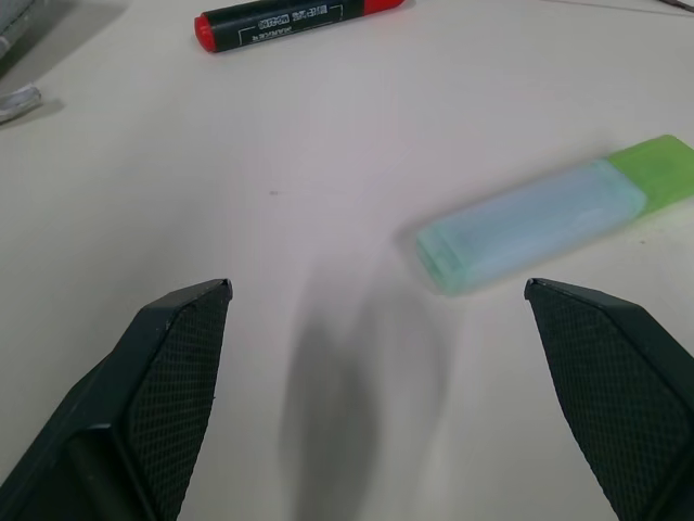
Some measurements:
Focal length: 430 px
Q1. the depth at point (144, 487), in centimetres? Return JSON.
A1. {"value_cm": 5.9}

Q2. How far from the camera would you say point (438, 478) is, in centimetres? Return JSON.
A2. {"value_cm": 11.7}

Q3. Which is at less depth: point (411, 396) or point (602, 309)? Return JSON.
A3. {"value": "point (602, 309)"}

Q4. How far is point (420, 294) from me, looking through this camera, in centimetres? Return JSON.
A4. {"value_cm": 14.7}

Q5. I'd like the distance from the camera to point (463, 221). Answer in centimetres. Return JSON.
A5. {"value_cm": 14.6}

